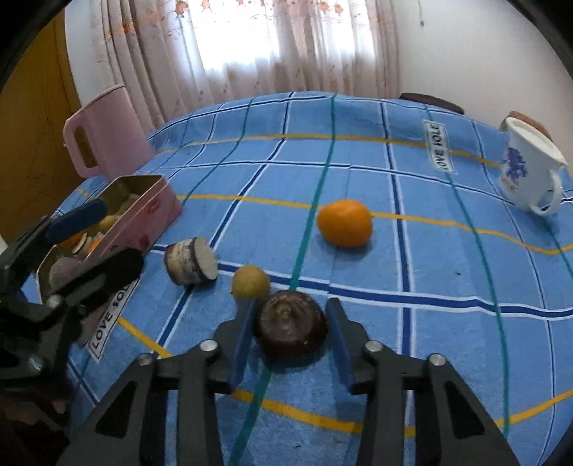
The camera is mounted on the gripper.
the point at column 436, row 194 z-depth (cm):
18.5
the point at column 271, row 224 rearward offset from the point at column 347, row 219 (cm):
4.2
d(the point at column 424, row 284, the point at column 308, row 126) (cm):
27.8
more distant of the point at column 285, row 185 / the point at column 424, row 284:
point at column 285, row 185
the point at column 308, row 126 or the point at column 301, row 75 in front:
point at column 308, row 126
true distance the point at column 436, row 194 to the point at column 271, row 224 (cm):
17.0
